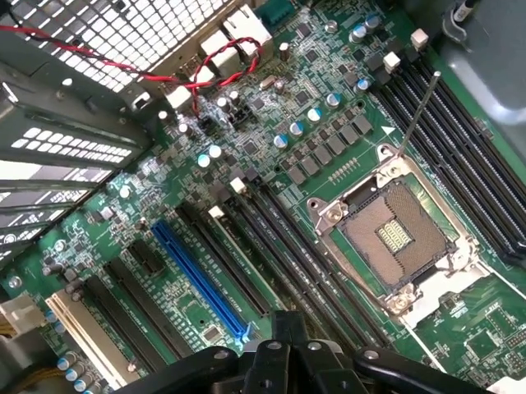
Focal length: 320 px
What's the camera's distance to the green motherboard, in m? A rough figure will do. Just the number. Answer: 0.21
